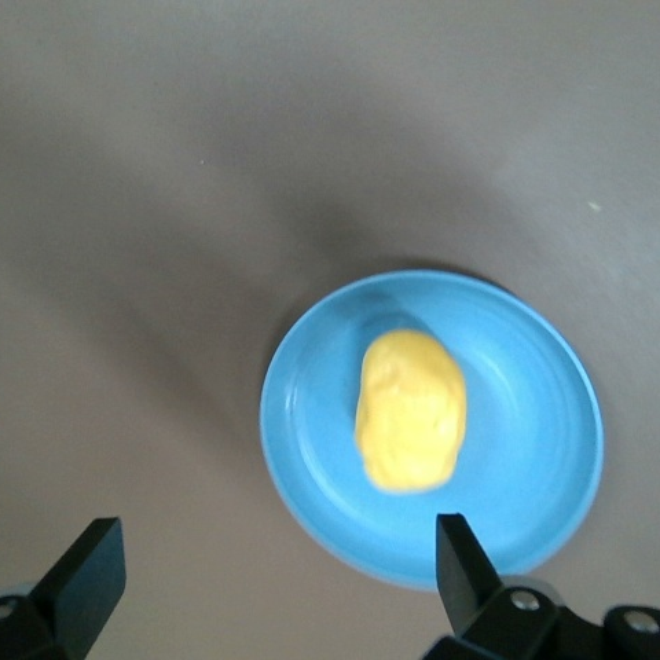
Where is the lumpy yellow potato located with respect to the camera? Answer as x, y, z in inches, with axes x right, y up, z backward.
(1.9, -1.7, -10.5)
